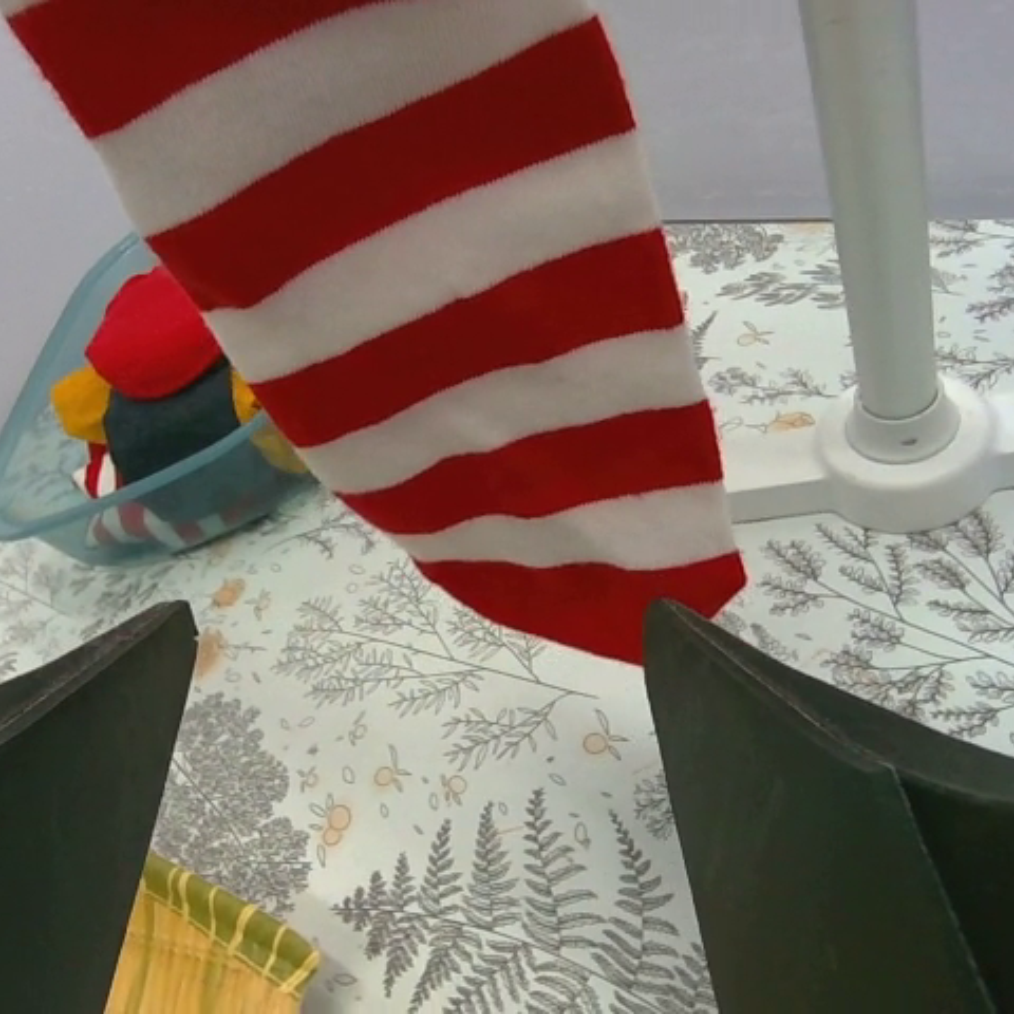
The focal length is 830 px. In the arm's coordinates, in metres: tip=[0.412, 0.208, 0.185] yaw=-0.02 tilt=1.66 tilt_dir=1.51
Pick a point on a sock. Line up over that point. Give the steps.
Sock: pixel (396, 199)
Going straight down, the gripper lands at: (660, 928)
Error right in the picture ≈ 0.026 m, after correcting for the viewing angle (in raw pixels, the point is left of the landing spot)
Error up in the picture ≈ 0.032 m
Picture right, in the arm's axes = (cos(yaw), sin(yaw)) = (cos(-0.02), sin(-0.02)) = (1.000, -0.020)
Picture up, in the arm's axes = (-sin(yaw), cos(yaw)) = (0.020, 1.000)
Move = error right · picture right + error up · picture up = 0.026 · (1.000, -0.020) + 0.032 · (0.020, 1.000) = (0.027, 0.031) m
New position = tip + move = (0.412, 0.208) + (0.027, 0.031) = (0.439, 0.239) m
Distance to move = √(0.027² + 0.031²) = 0.041 m
Already lined up (within 0.02 m)? 0.041 ≥ 0.02, so no
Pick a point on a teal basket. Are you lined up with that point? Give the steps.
Teal basket: pixel (222, 486)
Going straight down, the gripper lands at: (660, 928)
Error right in the picture ≈ -0.176 m
Error up in the picture ≈ 0.233 m
Picture right, in the arm's axes = (cos(yaw), sin(yaw)) = (cos(-0.02), sin(-0.02)) = (1.000, -0.020)
Picture up, in the arm's axes = (-sin(yaw), cos(yaw)) = (0.020, 1.000)
Move = error right · picture right + error up · picture up = -0.176 · (1.000, -0.020) + 0.233 · (0.020, 1.000) = (-0.171, 0.237) m
New position = tip + move = (0.412, 0.208) + (-0.171, 0.237) = (0.241, 0.445) m
Distance to move = √((-0.171)² + 0.237²) = 0.292 m
Lined up (within 0.02 m)? 0.292 ≥ 0.02, so no
